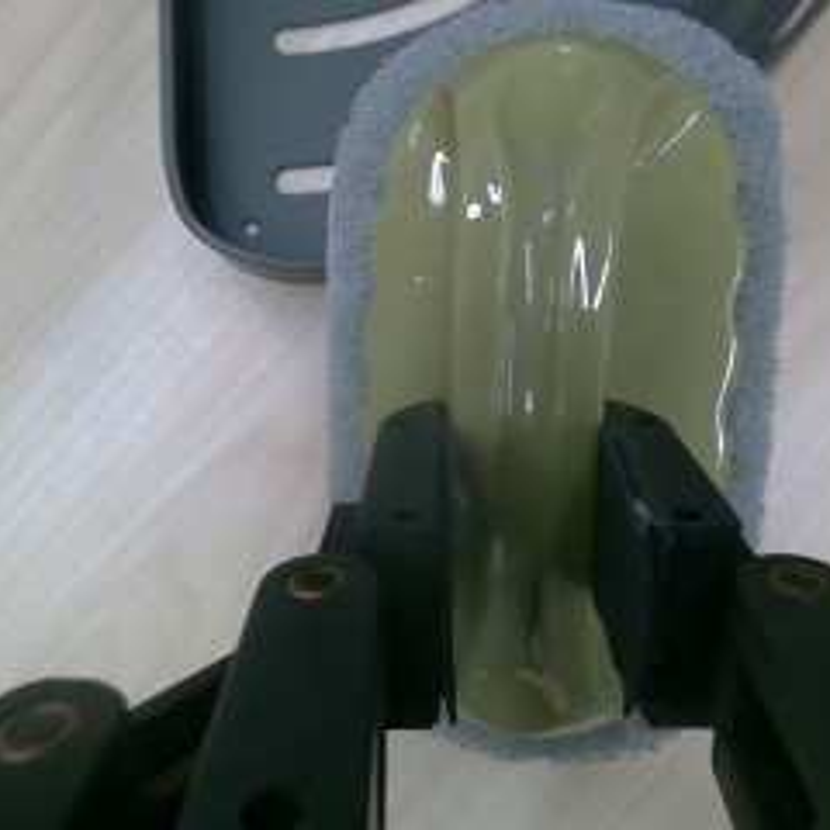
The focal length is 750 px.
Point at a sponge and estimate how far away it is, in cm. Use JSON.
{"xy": [641, 39], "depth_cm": 10.5}
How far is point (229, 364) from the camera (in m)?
0.224
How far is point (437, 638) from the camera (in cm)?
7.6
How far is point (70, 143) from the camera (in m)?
0.213
